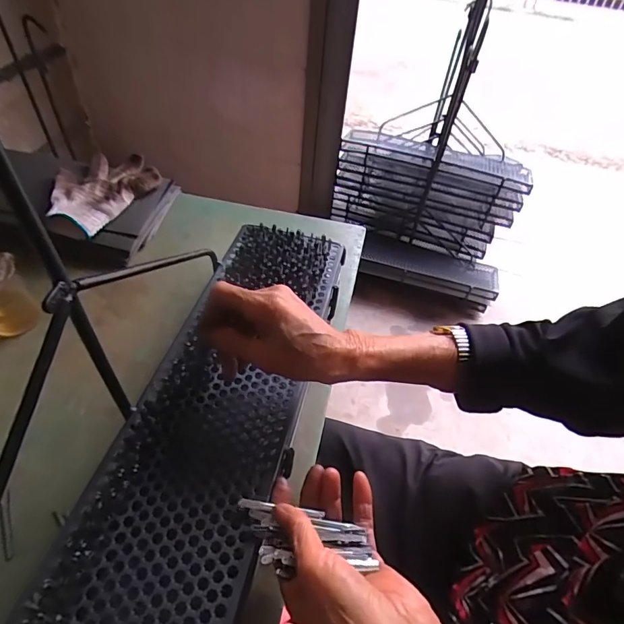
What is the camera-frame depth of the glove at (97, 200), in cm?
63.5
